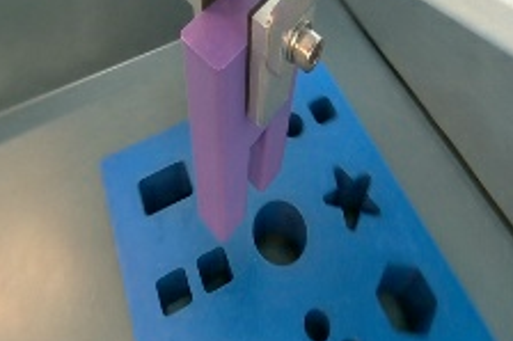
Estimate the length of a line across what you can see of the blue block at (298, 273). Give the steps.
Actual size ≈ 22.7 cm
Opposite edges: (136, 340), (422, 224)
Size in pixels = √((422 - 136)² + (340 - 224)²) = 309 px
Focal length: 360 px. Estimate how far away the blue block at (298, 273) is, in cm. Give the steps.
Distance = focal length · actual size / size in pixels = 360 · 22.7 / 309 = 26.4 cm
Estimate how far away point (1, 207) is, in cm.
35.3
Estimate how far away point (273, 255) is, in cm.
32.1
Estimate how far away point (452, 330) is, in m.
0.24
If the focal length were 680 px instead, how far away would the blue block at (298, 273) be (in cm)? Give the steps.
Distance = focal length · actual size / size in pixels = 680 · 22.7 / 309 = 50.0 cm
